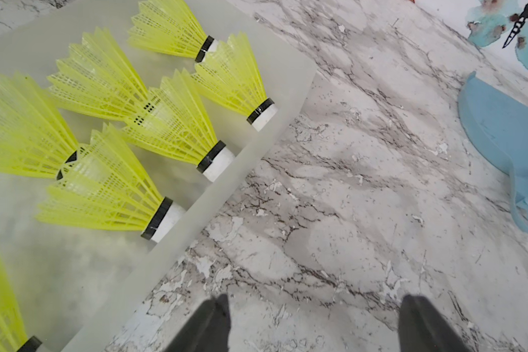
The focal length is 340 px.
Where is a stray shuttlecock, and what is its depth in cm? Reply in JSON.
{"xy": [106, 194], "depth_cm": 19.0}
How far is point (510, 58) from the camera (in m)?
0.47
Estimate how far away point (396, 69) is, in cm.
40.3
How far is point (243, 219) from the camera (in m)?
0.25
